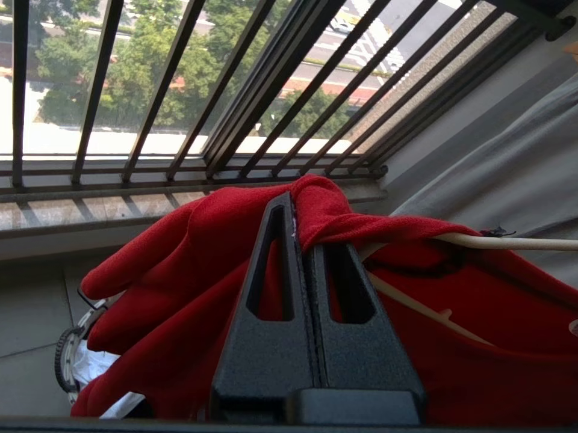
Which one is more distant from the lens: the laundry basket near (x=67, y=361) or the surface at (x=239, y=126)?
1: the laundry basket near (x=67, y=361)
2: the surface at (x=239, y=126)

2: the surface at (x=239, y=126)

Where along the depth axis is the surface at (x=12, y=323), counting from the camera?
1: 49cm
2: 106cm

2: 106cm

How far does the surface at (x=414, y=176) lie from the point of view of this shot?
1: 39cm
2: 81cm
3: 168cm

3: 168cm

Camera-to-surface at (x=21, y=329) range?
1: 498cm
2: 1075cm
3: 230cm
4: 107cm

4: 107cm

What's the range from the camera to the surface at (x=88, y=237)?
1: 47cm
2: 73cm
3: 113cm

3: 113cm

